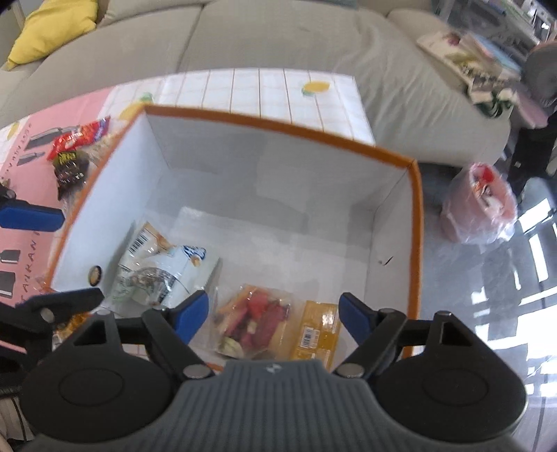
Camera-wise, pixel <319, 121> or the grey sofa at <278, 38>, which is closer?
Pixel <319, 121>
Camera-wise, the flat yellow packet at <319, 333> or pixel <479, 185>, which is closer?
The flat yellow packet at <319, 333>
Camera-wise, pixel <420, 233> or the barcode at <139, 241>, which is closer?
Pixel <420, 233>
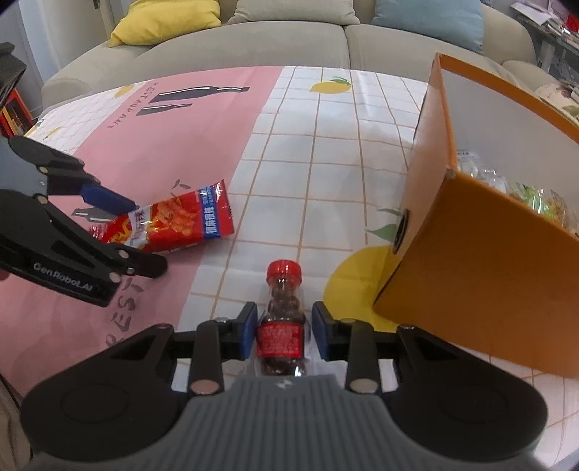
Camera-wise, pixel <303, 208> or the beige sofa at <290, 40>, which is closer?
Pixel <303, 208>
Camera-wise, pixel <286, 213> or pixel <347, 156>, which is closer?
Pixel <286, 213>
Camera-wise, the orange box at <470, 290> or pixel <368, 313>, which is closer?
The orange box at <470, 290>
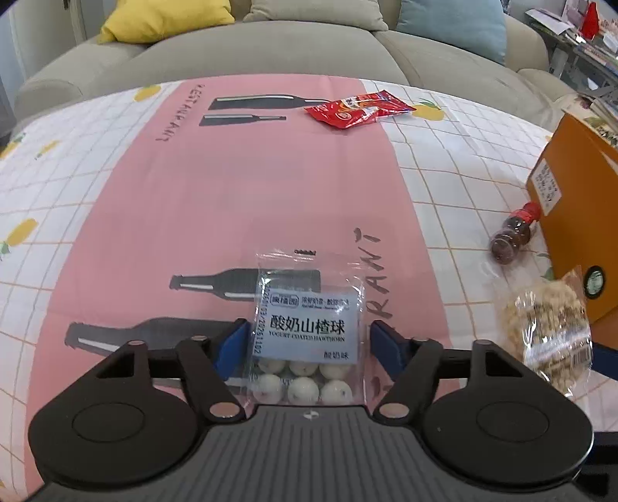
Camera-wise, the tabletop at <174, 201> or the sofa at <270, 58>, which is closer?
The tabletop
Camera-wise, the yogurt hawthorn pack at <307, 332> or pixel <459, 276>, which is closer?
The yogurt hawthorn pack at <307, 332>
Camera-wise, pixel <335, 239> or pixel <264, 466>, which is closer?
Pixel <264, 466>
